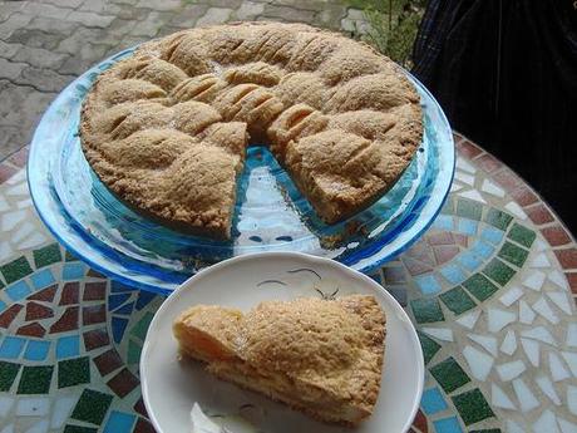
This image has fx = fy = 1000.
The white plate at [243, 295] sits sixty-three centimetres from the camera.
Along the camera's viewing axis, the white mosaic tile at [539, 335] is sixty-nine centimetres out.
The distance between the lens and the tart slice at [294, 350] is fifty-eight centimetres.
